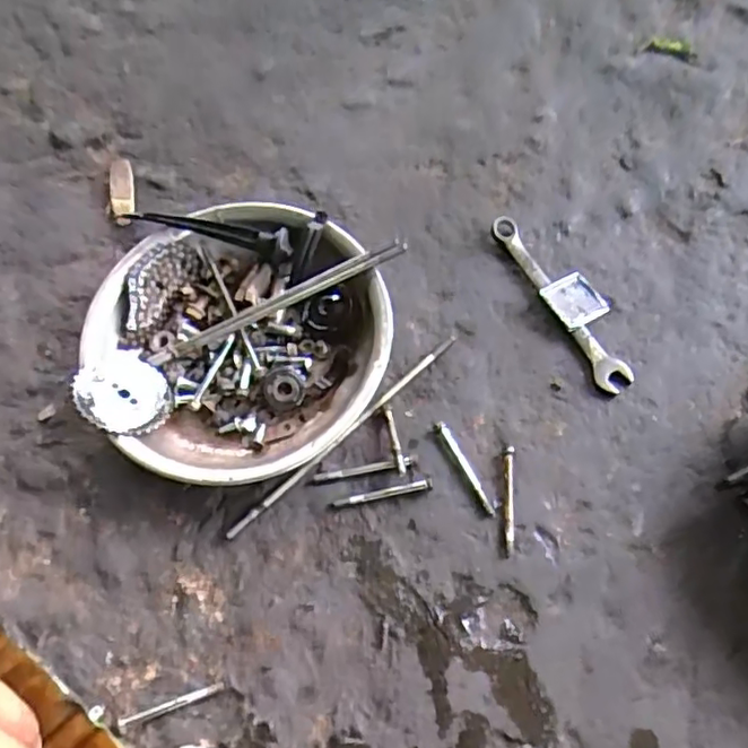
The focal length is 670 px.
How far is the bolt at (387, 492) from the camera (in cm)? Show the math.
Edges: (330, 506), (432, 483)
True span parallel to the image plane: about 6.8 cm
Span in pixels = sqrt((432 - 330)^2 + (506 - 483)^2) = 105 px
Depth = focal length * true span / span in pixels = 670 * 6.8 / 105 = 43.4 cm
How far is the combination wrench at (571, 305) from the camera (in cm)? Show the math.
Edges: (499, 216), (620, 393)
True span parallel to the image plane: about 15.7 cm
Span in pixels = sqrt((620 - 499)^2 + (393 - 216)^2) = 214 px
Depth = focal length * true span / span in pixels = 670 * 15.7 / 214 = 49.2 cm
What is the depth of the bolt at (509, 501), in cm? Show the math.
Edges: (509, 446), (508, 556)
True span parallel to the image plane: about 7.0 cm
Span in pixels = sqrt((509 - 508)^2 + (556 - 446)^2) = 110 px
Depth = focal length * true span / span in pixels = 670 * 7.0 / 110 = 42.6 cm
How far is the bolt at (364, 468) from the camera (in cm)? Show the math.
Edges: (312, 480), (416, 460)
True span parallel to the image plane: about 7.0 cm
Span in pixels = sqrt((416 - 312)^2 + (480 - 460)^2) = 106 px
Depth = focal length * true span / span in pixels = 670 * 7.0 / 106 = 44.2 cm
